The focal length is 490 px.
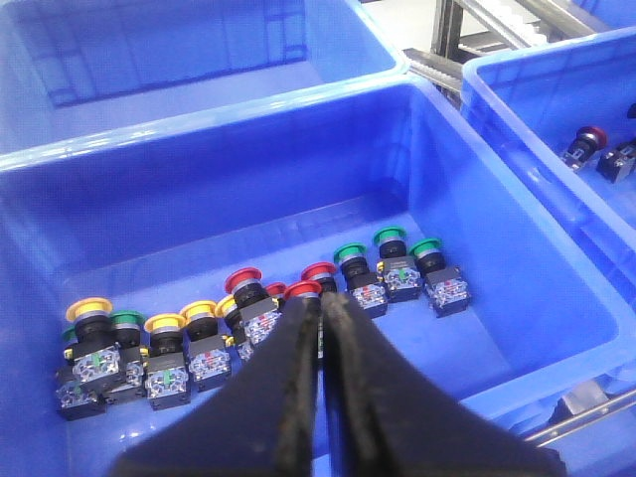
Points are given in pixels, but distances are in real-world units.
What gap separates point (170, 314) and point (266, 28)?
1.570 feet

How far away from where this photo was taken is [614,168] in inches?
24.16

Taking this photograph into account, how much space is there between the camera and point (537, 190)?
17.05 inches

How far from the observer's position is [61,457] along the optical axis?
1.303ft

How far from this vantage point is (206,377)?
434 mm

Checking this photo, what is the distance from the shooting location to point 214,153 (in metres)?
0.474

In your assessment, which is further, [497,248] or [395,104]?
[395,104]

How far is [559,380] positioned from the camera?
0.976ft

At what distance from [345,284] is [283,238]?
9.7 cm

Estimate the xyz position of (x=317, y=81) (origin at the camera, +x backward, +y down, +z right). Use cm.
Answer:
(-76.1, -21.0, -0.2)

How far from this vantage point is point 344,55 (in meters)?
0.651

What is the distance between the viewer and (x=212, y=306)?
47.5cm

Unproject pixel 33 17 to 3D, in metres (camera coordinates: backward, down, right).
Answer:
(-0.628, -0.255, -0.366)

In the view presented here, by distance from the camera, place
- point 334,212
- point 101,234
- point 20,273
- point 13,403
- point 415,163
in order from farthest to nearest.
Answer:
point 334,212 > point 415,163 > point 101,234 > point 20,273 > point 13,403

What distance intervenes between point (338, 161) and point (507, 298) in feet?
0.743

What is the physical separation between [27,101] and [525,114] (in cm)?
60.7

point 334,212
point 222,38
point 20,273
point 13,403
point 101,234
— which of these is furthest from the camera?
point 222,38

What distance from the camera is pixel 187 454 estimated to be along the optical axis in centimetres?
5.4

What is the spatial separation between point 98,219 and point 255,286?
171mm

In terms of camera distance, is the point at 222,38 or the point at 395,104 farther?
the point at 222,38

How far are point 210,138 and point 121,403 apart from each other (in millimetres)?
253

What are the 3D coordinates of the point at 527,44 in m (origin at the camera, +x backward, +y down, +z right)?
(-0.885, -0.310, 0.375)

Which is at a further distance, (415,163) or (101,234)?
(415,163)
